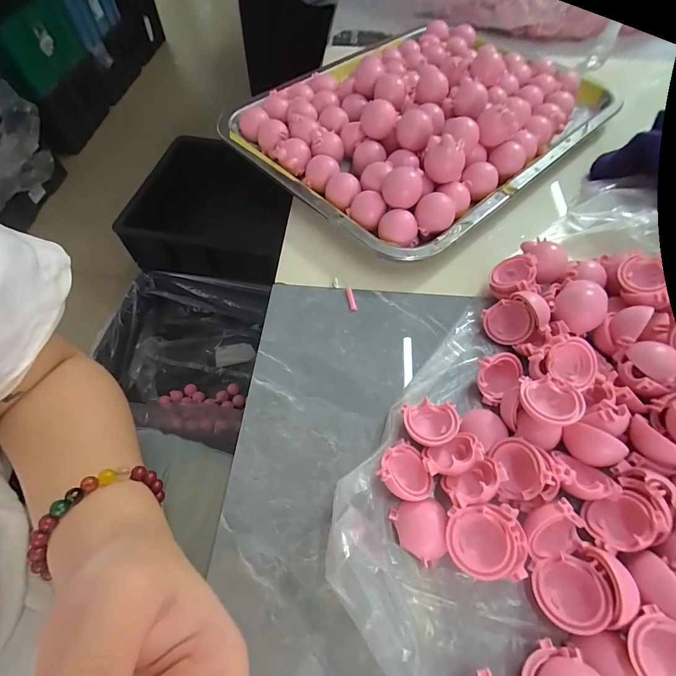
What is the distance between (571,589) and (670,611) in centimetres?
3.5

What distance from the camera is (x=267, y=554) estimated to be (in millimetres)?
179

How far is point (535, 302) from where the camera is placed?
0.747 ft

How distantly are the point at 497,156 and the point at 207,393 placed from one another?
2.582ft

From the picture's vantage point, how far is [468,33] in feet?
1.421

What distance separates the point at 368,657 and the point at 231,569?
2.91 inches

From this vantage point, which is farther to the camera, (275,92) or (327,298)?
(275,92)

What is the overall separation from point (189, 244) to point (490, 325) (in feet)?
2.542

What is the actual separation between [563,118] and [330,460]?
381 millimetres

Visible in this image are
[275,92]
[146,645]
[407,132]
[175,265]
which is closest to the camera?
[146,645]

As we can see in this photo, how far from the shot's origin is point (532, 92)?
1.174ft

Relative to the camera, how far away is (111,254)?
4.696 feet

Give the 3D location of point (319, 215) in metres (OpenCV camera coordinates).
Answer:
(-0.015, -0.100, 0.291)

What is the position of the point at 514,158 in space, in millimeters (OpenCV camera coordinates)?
(152, -155, 308)

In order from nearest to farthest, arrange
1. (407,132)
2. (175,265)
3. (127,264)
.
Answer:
(407,132) → (175,265) → (127,264)

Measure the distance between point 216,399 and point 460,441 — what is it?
76.4 cm

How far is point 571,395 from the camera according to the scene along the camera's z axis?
0.616ft

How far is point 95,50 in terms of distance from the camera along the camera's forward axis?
146.7 cm

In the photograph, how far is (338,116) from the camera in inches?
13.35

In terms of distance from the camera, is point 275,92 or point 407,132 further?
point 275,92

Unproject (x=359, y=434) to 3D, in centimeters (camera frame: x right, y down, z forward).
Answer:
(1.3, 5.7, 21.0)

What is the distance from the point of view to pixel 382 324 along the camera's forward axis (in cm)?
25.0

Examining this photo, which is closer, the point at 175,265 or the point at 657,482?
the point at 657,482
